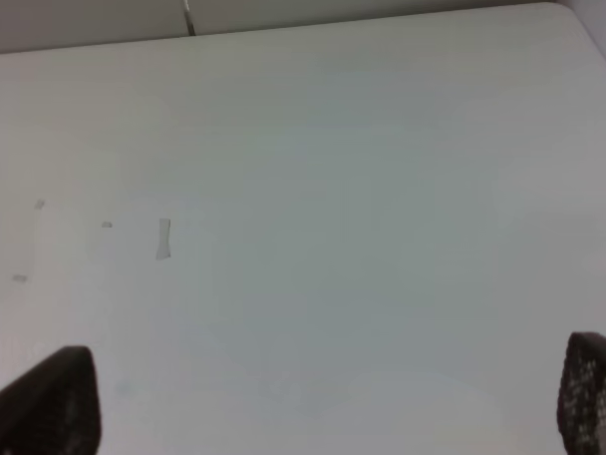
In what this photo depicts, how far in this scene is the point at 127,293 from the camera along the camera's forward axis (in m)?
0.443

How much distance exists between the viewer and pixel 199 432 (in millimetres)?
369

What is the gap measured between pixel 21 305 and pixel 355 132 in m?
0.306

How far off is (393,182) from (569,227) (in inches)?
5.40

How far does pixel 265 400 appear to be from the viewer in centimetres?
37.9

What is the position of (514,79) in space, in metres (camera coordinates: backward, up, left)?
(-0.573, 0.140, -0.200)

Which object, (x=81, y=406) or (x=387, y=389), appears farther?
(x=387, y=389)

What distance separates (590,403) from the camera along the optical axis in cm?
10.8

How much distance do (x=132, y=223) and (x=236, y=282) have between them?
111mm

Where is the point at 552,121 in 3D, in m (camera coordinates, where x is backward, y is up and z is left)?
(-0.530, 0.093, -0.218)

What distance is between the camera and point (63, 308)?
0.438 meters

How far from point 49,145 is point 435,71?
373 mm

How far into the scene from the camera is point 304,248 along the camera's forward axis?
45.7cm

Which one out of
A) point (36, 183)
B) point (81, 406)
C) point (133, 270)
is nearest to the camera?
point (81, 406)

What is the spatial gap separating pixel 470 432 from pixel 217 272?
0.206 m

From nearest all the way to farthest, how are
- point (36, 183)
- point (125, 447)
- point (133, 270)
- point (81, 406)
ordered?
point (81, 406), point (125, 447), point (133, 270), point (36, 183)

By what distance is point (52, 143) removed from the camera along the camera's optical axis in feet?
1.849

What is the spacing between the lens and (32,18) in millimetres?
649

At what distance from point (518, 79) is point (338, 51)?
181 millimetres

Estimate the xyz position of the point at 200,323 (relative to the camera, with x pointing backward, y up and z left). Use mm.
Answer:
(-420, -67, 71)

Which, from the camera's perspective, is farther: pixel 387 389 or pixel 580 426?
pixel 387 389

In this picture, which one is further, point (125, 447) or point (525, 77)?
point (525, 77)

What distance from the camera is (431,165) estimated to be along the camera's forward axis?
0.506m
